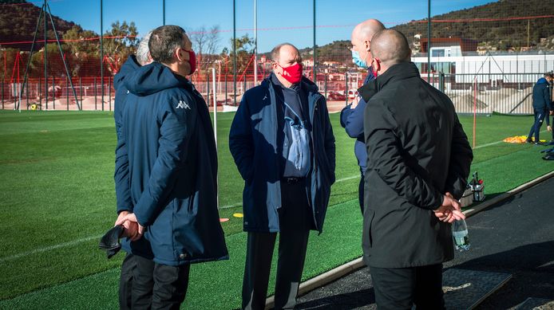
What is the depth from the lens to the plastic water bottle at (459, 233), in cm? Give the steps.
Edge pixels: (458, 220), (464, 250)
Real size parallel to the image plane ~ 21.7 cm
Size in the image = sqrt((464 - 458)**2 + (250 - 220)**2) = 31 px
Focal length ~ 650 px
Depth = focal length * real size / size in the image = 650 * 21.7 / 31 = 455.0 cm
